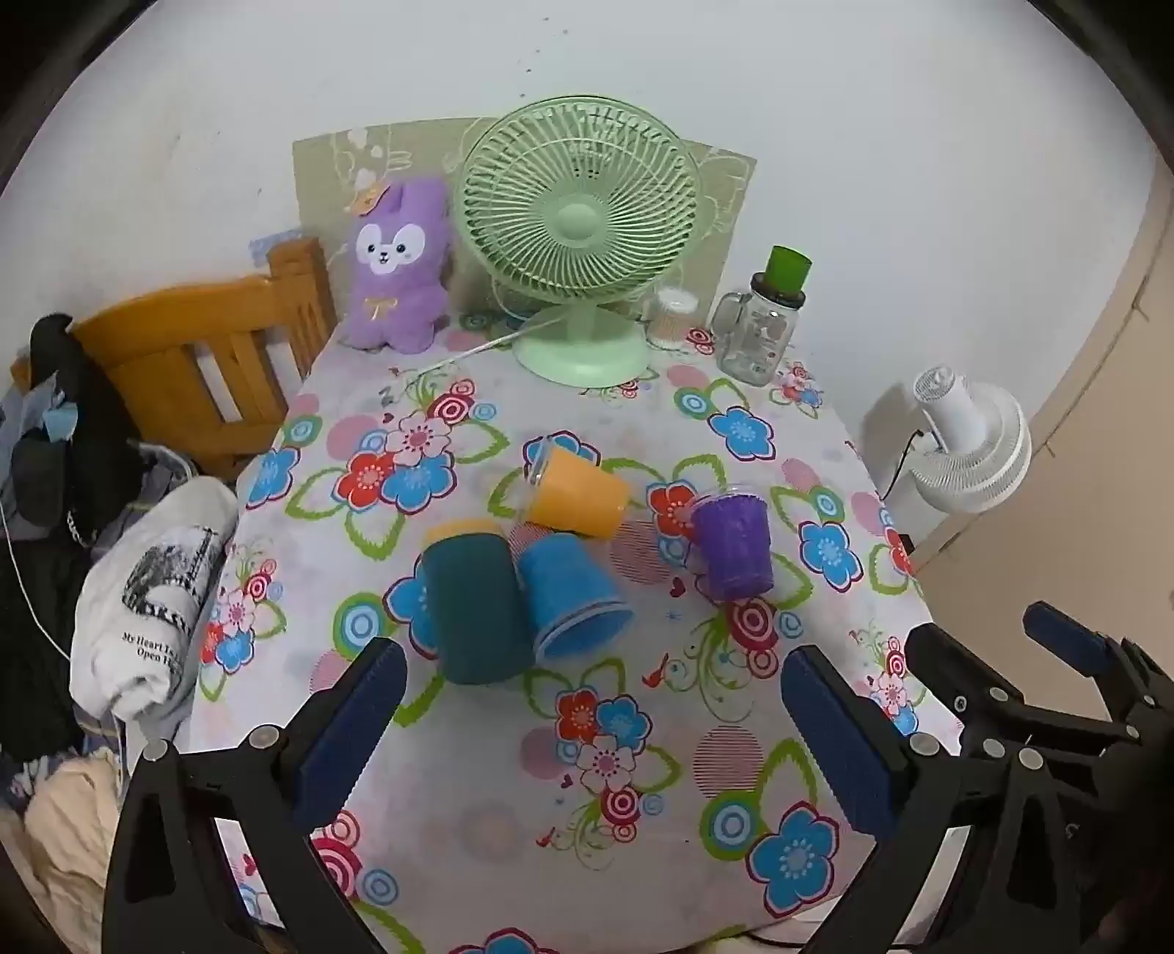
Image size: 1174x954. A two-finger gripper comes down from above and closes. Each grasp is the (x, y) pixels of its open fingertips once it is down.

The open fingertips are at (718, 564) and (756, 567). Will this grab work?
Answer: No

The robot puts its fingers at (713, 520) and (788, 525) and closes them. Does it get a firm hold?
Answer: No

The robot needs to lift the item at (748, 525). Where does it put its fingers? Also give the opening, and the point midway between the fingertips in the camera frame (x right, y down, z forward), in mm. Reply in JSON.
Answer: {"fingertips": [[694, 548], [775, 550]], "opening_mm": 76, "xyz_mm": [120, 32, 358]}

